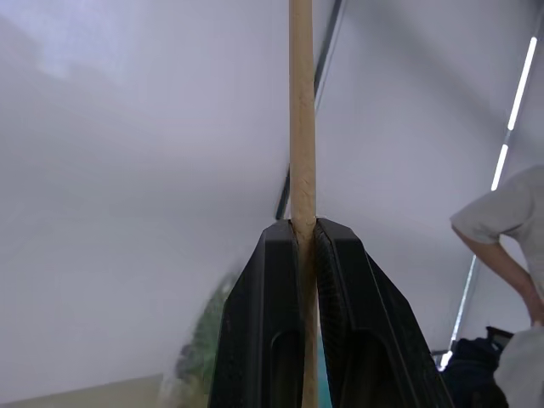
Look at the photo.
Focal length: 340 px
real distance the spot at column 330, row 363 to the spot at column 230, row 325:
0.023 metres.
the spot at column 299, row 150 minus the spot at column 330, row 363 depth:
0.029 metres.
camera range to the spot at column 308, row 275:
0.091 metres.
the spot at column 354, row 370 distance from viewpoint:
0.064 metres.
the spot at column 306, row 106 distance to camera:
0.099 metres.
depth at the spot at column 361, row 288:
0.066 metres.
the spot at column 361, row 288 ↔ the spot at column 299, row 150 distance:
0.046 metres.
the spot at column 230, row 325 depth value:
0.062 metres.
